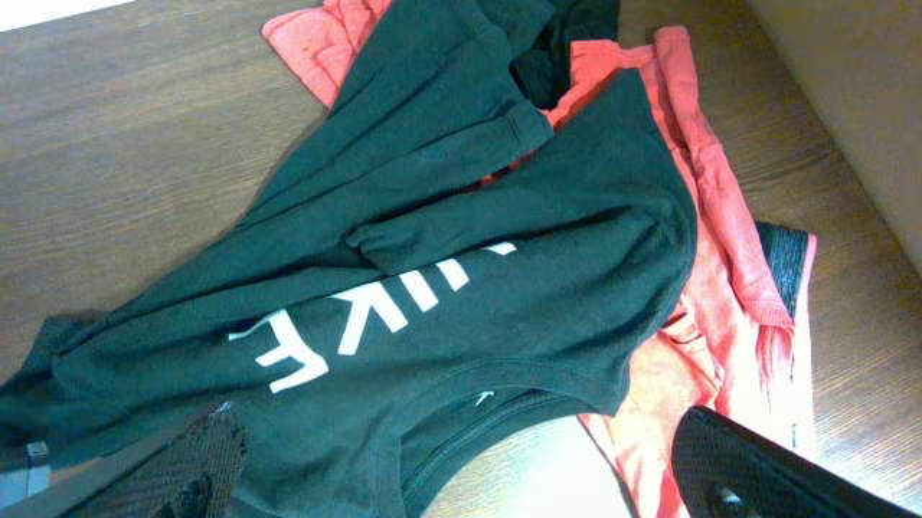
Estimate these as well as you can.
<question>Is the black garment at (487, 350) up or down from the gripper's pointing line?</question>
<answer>down</answer>
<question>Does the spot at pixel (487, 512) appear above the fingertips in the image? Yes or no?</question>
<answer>no</answer>
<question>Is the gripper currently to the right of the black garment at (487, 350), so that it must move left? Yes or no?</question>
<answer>no</answer>
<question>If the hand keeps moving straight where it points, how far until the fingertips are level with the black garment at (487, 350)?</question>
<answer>~24.9 centimeters</answer>
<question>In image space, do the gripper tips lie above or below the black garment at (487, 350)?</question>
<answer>below</answer>
